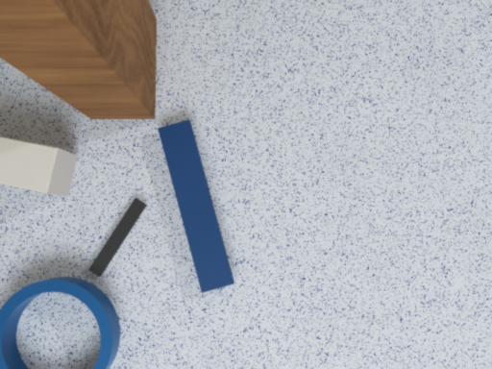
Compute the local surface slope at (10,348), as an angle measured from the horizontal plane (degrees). 90 deg
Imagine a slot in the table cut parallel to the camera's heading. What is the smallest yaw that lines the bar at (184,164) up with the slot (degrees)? 17 deg
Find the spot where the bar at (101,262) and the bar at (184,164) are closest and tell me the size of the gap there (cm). 2.6 cm
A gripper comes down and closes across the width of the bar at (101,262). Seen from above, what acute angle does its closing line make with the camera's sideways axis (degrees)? 30 deg
